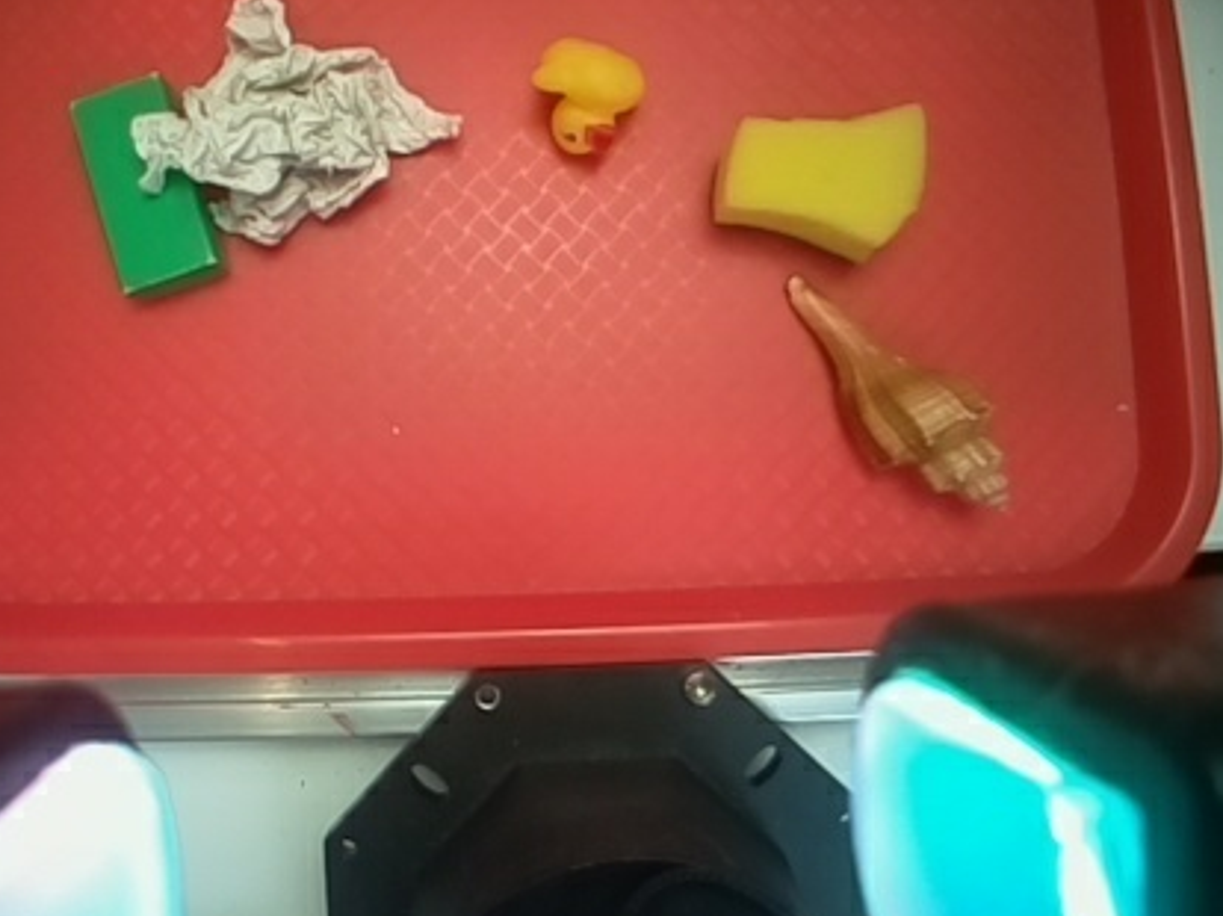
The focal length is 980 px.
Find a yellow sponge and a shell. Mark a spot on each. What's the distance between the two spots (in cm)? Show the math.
Yellow sponge: pixel (819, 178), depth ≈ 29.5 cm
Shell: pixel (899, 397), depth ≈ 29.3 cm
Difference across the image ≈ 7.1 cm
Depth difference = 29.5 − 29.3 = 0.2 cm
Total distance = √(difference across the image² + depth difference²) = √(7.1² + 0.2²) = 7.1 cm
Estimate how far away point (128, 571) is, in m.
0.297
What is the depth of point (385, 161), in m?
0.303
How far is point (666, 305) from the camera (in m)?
0.307
